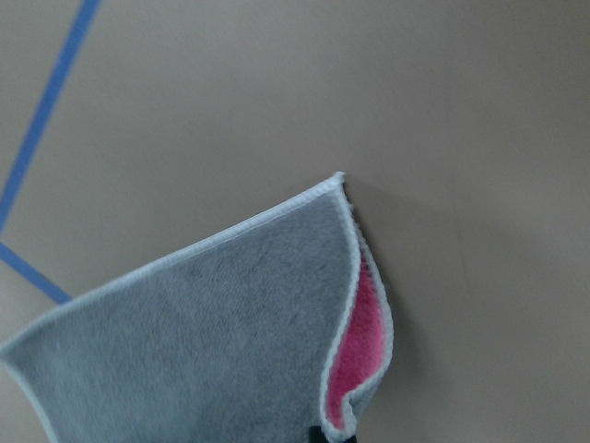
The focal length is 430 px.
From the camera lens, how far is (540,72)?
0.180 metres

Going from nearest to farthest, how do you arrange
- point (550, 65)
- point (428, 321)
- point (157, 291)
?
point (550, 65) < point (428, 321) < point (157, 291)

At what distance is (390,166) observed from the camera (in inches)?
7.90

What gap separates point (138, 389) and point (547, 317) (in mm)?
224

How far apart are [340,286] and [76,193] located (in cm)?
16.0

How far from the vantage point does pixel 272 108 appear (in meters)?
0.211

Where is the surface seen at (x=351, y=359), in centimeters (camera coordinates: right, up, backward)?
(2.7, -6.5, -20.0)

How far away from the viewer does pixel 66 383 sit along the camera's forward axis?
10.47 inches

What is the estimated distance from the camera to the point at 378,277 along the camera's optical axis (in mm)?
207

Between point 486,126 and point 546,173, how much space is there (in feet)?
0.107

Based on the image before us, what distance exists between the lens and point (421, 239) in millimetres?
202

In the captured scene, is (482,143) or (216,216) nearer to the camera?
(482,143)

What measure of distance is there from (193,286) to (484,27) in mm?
188

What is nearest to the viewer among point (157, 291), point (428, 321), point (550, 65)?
point (550, 65)

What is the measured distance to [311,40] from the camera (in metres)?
0.201

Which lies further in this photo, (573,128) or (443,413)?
(443,413)

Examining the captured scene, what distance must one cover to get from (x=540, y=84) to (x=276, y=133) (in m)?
0.119

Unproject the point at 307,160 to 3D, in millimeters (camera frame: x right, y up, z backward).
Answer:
(6, 30, -210)

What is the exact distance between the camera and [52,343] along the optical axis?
264mm

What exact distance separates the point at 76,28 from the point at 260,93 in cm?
11.2

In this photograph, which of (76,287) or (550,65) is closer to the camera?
(550,65)

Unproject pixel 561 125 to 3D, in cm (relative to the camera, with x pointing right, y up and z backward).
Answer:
(11.4, 4.0, -18.1)

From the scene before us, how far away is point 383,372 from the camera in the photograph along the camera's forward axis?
0.654 ft
